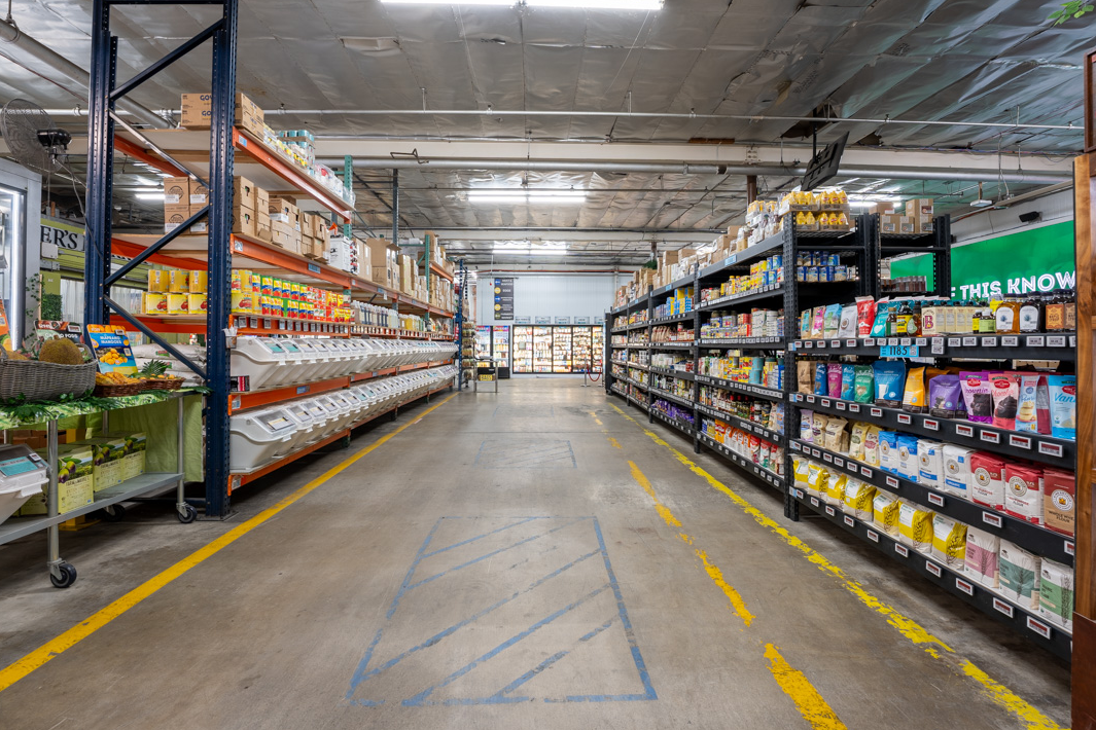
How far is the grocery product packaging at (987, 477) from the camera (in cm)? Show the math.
Edge pixels: (987, 452), (986, 506)
Physical size ≈ 25.1 cm
Apparent size = sqrt((987 - 986)^2 + (506 - 452)^2) = 54 px
Focal length ≈ 500 px
Distance from the camera = focal length * physical size / apparent size = 500 * 25.1 / 54 = 232.4 cm
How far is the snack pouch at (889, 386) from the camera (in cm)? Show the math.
Edge pixels: (891, 360), (891, 407)
Physical size ≈ 28.1 cm
Apparent size = 407 - 360 = 47 px
Distance from the camera = focal length * physical size / apparent size = 500 * 28.1 / 47 = 298.9 cm
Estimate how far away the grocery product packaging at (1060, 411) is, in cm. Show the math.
Edge pixels: (1061, 374), (1061, 438)
Physical size ≈ 25.4 cm
Apparent size = 438 - 374 = 64 px
Distance from the camera = focal length * physical size / apparent size = 500 * 25.4 / 64 = 198.4 cm
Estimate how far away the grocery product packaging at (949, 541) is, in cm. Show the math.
Edge pixels: (950, 518), (947, 564)
Physical size ≈ 23.4 cm
Apparent size = sqrt((950 - 947)^2 + (564 - 518)^2) = 46 px
Distance from the camera = focal length * physical size / apparent size = 500 * 23.4 / 46 = 254.3 cm
